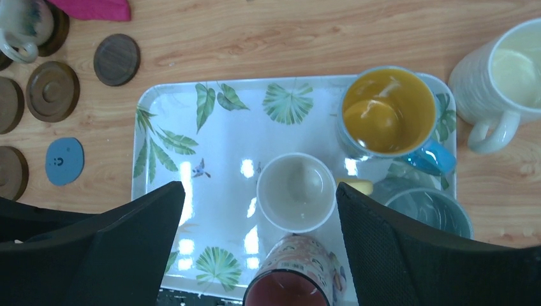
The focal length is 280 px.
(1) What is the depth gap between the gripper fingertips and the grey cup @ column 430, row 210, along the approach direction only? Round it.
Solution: 7 cm
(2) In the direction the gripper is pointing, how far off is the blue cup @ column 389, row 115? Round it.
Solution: 18 cm
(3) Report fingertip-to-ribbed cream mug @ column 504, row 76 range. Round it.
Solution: 35 cm
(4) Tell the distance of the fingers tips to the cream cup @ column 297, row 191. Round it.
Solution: 16 cm
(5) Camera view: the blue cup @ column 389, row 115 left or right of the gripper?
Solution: right
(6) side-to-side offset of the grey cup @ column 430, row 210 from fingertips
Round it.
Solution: right 19 cm
